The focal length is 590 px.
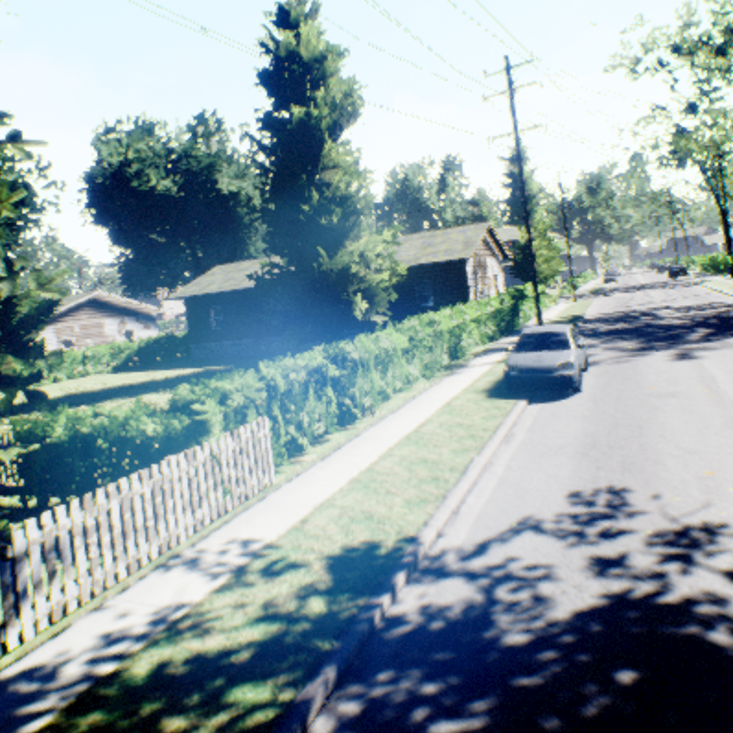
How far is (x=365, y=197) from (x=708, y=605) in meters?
27.3

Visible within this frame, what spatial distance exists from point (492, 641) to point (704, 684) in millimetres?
1687

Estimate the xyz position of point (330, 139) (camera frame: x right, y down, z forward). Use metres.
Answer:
(-2.03, -12.44, 30.57)

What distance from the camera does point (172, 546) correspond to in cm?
877

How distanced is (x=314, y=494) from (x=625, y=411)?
301 inches

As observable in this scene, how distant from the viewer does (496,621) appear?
632cm

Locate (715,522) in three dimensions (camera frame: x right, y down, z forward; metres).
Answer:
(4.30, 1.86, 7.95)

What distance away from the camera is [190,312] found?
40828mm

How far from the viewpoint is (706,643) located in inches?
223

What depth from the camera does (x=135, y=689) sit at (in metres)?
5.61

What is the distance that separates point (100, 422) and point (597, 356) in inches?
697

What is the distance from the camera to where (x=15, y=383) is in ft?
14.9

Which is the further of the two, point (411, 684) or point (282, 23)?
point (282, 23)

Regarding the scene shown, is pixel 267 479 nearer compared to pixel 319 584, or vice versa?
pixel 319 584

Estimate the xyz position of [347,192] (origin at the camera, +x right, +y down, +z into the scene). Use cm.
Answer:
(-112, -940, 3049)

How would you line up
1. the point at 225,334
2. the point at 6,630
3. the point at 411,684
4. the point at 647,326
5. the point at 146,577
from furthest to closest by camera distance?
the point at 225,334
the point at 647,326
the point at 146,577
the point at 6,630
the point at 411,684

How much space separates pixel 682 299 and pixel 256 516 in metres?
42.6

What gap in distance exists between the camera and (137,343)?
4147 centimetres

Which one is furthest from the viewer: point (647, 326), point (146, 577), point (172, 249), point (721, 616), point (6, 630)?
point (172, 249)

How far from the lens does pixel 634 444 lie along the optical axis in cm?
1138

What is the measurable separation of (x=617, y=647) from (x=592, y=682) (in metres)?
0.56

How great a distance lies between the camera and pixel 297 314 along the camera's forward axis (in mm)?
31599

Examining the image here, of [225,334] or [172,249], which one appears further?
[172,249]
